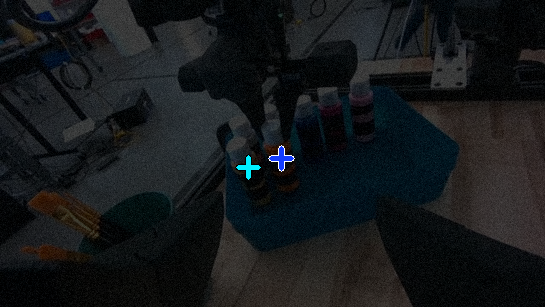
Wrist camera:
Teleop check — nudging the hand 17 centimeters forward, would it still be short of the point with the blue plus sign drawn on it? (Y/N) Y.
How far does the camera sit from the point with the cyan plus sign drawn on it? About 33.8 centimeters.
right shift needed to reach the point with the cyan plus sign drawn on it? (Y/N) N.
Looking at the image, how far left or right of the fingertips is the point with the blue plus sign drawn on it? 0.3 centimeters left.
